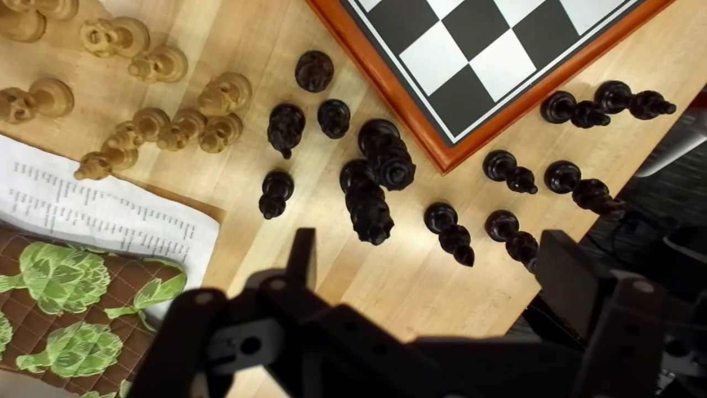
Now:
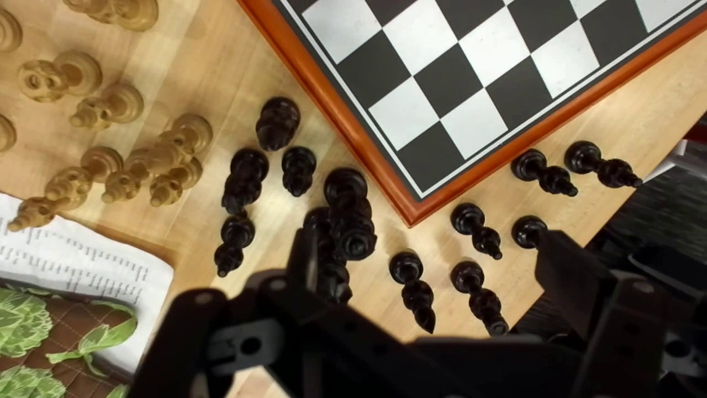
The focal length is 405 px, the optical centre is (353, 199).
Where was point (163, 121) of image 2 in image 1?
[206, 81]
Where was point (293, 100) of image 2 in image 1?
[326, 53]
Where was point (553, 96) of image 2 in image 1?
[580, 33]
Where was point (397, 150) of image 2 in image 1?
[428, 95]
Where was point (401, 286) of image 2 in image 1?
[437, 234]
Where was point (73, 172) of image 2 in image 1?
[128, 124]
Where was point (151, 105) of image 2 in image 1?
[194, 66]
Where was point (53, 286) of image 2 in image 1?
[108, 245]
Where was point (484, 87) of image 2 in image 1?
[510, 28]
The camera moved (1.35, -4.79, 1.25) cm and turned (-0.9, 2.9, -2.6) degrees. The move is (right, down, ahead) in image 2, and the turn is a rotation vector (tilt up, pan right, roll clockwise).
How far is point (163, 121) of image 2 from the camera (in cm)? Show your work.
Match in image 1: (206, 81)
Lens distortion: small
Corrected for the turn = (206, 81) rotated by (0.9, -2.9, 2.6) degrees = (187, 64)
Shift in y = 64 − 121 = -57 px
Pixels from centre = 64 − 199 = -135 px
Depth = (focal length × move down − pixels from centre × move ahead) ÷ shift = (405 × (-4.79) − (-135) × 1.25) ÷ (-57) = (-1939.95 − (-168.75)) ÷ (-57) = -1771.2 ÷ (-57) = 31.1 cm
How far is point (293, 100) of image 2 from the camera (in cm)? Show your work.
Match in image 1: (326, 53)
Lens distortion: small
Corrected for the turn = (326, 53) rotated by (0.9, -2.9, 2.6) degrees = (312, 44)
Shift in y = 44 − 100 = -56 px
Pixels from centre = 44 − 199 = -155 px
Depth = (focal length × move down − pixels from centre × move ahead) ÷ shift = (405 × (-4.79) − (-155) × 1.25) ÷ (-56) = (-1939.95 − (-193.75)) ÷ (-56) = -1746.2 ÷ (-56) = 31.2 cm
